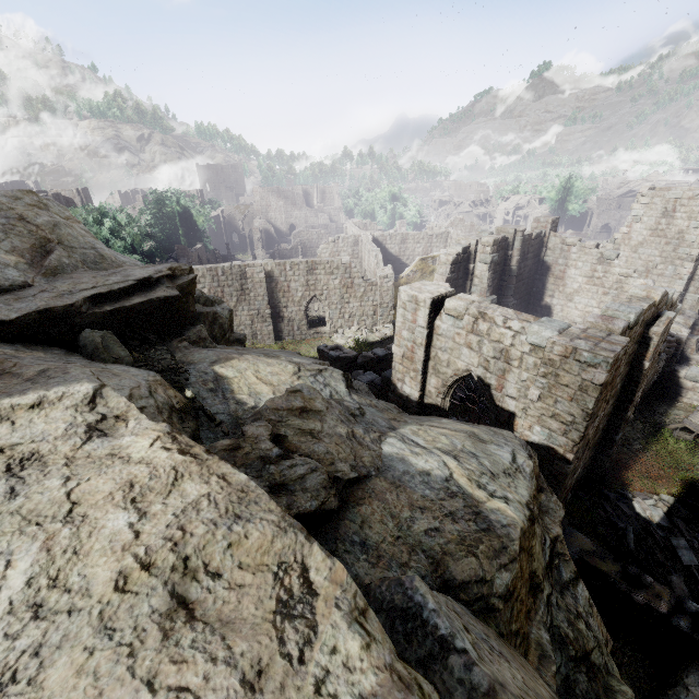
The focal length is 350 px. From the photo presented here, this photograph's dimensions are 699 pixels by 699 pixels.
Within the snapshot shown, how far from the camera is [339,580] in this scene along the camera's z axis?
195 cm

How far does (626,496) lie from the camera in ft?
40.5

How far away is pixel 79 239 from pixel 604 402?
1541 cm

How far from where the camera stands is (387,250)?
121ft

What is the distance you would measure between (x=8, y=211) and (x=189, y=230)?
4196 centimetres

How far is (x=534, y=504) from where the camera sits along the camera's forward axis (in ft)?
17.9

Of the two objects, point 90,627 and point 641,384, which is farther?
point 641,384

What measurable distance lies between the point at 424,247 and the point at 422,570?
3665 centimetres

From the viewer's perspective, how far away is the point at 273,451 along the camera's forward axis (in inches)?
176

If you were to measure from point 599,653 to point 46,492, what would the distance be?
7.22m

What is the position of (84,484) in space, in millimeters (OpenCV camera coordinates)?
(-1704, 868, 2248)

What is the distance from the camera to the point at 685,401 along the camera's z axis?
18125 millimetres

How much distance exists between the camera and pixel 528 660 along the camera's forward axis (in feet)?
13.2

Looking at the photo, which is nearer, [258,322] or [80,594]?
[80,594]

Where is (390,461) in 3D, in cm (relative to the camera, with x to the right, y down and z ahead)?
(61, 165, 516)

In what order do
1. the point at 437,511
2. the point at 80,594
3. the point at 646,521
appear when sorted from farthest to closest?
the point at 646,521
the point at 437,511
the point at 80,594

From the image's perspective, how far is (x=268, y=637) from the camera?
160 cm

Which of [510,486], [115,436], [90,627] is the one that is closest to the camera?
[90,627]

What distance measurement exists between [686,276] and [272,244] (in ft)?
218

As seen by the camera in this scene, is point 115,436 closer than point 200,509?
No

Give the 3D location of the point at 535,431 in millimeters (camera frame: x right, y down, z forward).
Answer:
(4799, 2125, 9008)

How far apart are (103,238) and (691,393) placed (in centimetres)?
4289

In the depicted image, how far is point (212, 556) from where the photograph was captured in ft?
6.40
